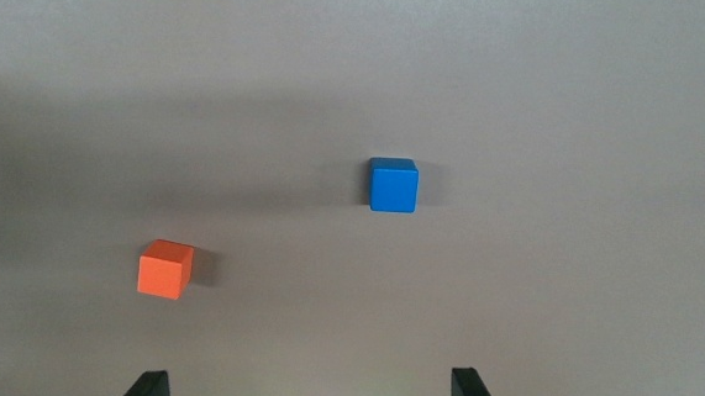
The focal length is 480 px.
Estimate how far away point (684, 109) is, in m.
0.532
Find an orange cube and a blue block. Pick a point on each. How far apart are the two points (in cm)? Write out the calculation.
Orange cube: at (164, 263), depth: about 55.4 cm
Blue block: at (393, 175), depth: about 51.4 cm
Gap in the image plane: about 27.9 cm
Depth gap = 55.4 - 51.4 = 4.0 cm
Straight-line distance = sqrt(gap in the image plane^2 + depth gap^2) = sqrt(27.9^2 + 4.0^2) = 28.2 cm
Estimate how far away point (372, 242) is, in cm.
59.4
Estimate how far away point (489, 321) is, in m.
0.630
